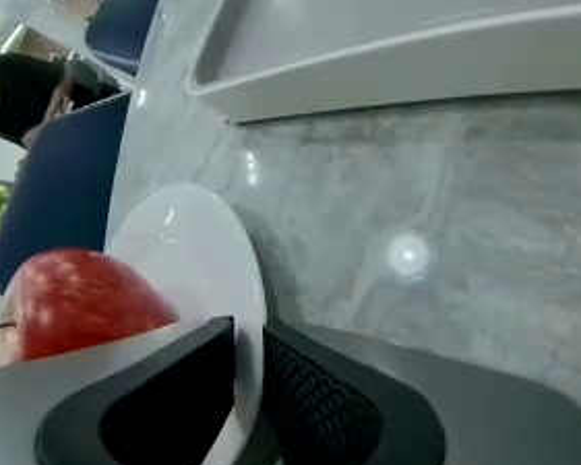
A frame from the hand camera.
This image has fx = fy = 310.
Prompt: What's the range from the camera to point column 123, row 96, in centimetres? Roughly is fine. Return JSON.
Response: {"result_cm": 42}

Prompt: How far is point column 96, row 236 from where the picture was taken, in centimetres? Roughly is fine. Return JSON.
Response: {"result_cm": 35}

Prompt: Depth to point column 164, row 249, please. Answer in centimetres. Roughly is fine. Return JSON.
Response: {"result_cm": 15}

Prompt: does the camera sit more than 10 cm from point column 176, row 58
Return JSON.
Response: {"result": true}

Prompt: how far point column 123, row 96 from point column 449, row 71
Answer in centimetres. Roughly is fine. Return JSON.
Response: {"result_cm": 50}

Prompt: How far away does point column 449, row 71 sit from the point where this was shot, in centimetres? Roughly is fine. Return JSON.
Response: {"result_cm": 8}

